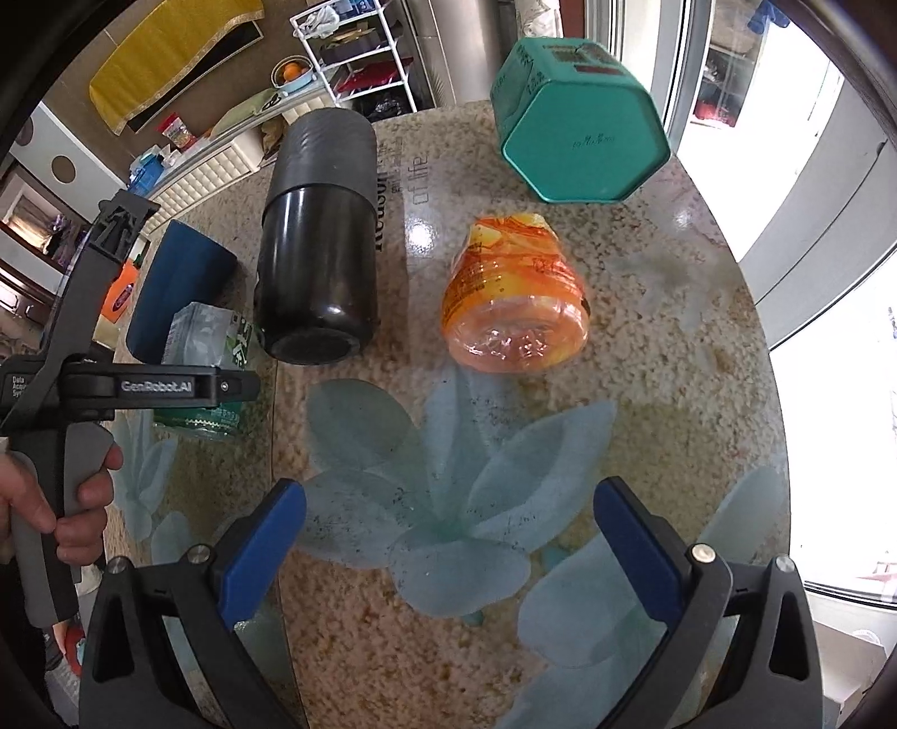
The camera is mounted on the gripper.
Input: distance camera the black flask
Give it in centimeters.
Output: Somewhere near 14.9cm.
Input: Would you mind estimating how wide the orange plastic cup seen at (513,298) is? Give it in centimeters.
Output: 5.7cm
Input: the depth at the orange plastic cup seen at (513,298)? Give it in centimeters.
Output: It's roughly 12.0cm from the lens.
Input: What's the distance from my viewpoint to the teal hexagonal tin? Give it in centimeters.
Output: Its depth is about 13.4cm.
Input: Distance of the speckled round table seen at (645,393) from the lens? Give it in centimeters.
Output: 16.2cm from the camera.
